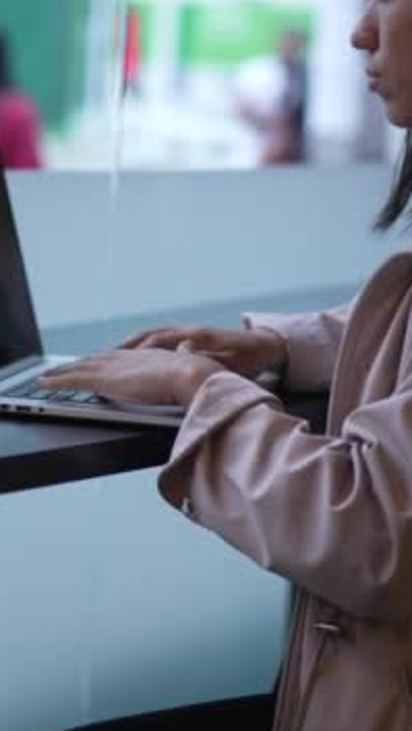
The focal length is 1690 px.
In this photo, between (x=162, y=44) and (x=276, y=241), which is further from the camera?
(x=162, y=44)

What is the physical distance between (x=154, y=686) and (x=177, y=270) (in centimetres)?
65

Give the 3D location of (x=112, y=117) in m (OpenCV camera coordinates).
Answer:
(-0.15, -0.40, 2.72)

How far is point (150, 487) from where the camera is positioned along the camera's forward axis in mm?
2457

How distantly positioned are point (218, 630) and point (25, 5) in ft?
36.8

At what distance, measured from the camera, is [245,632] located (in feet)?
8.41

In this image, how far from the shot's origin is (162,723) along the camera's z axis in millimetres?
1615

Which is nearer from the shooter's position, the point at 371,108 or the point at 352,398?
the point at 352,398

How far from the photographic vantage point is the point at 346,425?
1.31 m

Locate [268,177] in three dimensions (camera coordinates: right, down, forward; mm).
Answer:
(109, -331, 2956)

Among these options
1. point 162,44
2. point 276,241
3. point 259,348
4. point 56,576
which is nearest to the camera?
point 259,348

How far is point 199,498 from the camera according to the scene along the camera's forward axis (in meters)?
1.34

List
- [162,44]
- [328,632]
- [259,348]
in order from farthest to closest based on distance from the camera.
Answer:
[162,44], [259,348], [328,632]

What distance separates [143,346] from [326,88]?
10.5 meters

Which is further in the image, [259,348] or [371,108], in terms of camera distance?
[371,108]

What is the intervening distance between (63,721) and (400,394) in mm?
1125

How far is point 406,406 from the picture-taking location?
4.15ft

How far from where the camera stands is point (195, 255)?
271cm

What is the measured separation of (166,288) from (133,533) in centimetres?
42

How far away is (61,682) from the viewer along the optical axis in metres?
2.25

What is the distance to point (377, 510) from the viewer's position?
4.16 ft

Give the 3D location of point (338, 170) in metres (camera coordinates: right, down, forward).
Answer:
(0.26, -0.38, 3.25)

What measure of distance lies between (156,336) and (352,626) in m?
0.45
